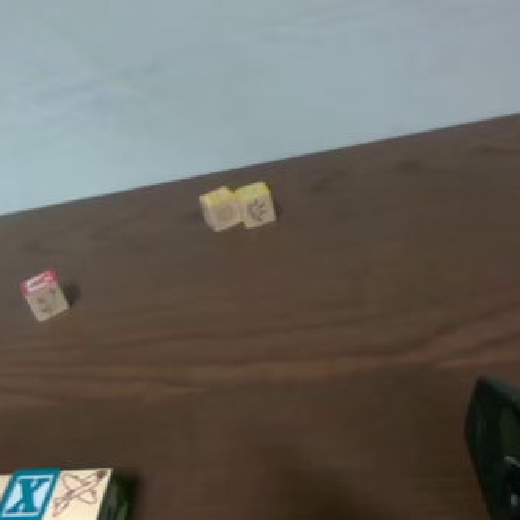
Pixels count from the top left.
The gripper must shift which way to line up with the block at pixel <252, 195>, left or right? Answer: right
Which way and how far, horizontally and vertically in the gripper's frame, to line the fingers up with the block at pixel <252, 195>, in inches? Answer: right: 1.6 inches, down: 3.5 inches
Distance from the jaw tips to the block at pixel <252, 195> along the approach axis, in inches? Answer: ~14.9 inches
